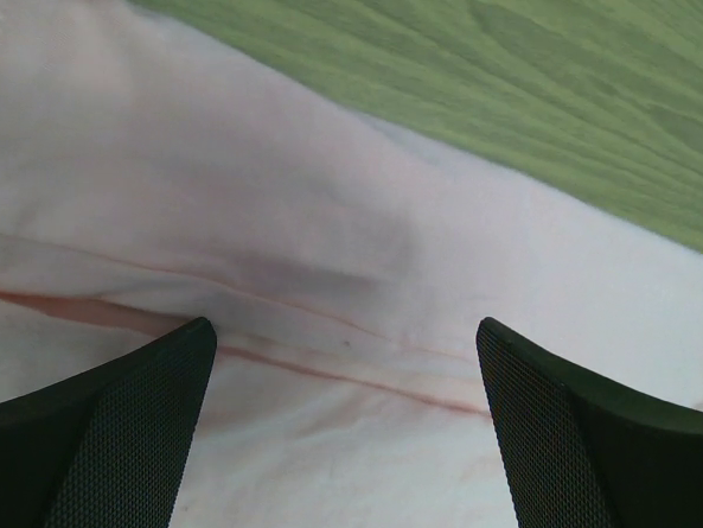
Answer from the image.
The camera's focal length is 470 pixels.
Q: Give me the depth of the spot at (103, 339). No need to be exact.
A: around 14 cm
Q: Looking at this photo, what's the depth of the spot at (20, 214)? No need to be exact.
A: around 13 cm
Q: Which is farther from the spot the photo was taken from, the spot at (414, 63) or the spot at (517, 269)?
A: the spot at (517, 269)
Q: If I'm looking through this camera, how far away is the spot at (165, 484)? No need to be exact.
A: around 11 cm
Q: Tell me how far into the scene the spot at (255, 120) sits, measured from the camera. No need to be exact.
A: around 15 cm
